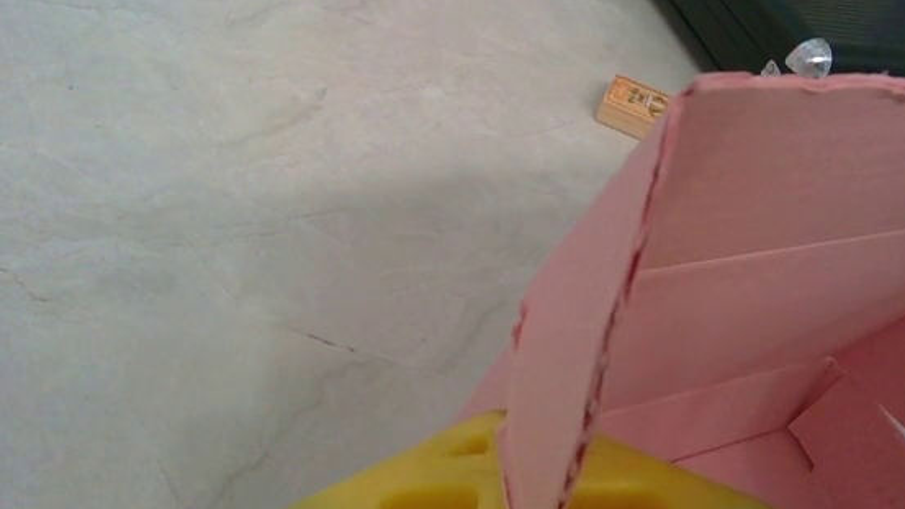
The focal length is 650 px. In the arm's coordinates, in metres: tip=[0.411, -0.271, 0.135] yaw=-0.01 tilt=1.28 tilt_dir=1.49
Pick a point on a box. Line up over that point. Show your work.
Box: pixel (819, 241)
Where the gripper would land: (519, 453)
Offset right in the picture: about 0.041 m
Offset up in the picture: about 0.025 m
Picture right, in the arm's axes = (cos(yaw), sin(yaw)) = (cos(-0.01), sin(-0.01)) = (1.000, -0.010)
Picture up, in the arm's axes = (-sin(yaw), cos(yaw)) = (0.010, 1.000)
Move = offset right * picture right + offset up * picture up = 0.041 * (1.000, -0.010) + 0.025 * (0.010, 1.000) = (0.041, 0.025) m
New position = tip + move = (0.411, -0.271) + (0.041, 0.025) = (0.452, -0.246) m
Distance to move = sqrt(0.041^2 + 0.025^2) = 0.048 m
Lined up to begin with (within 0.02 m)? 0.048 >= 0.02, so no
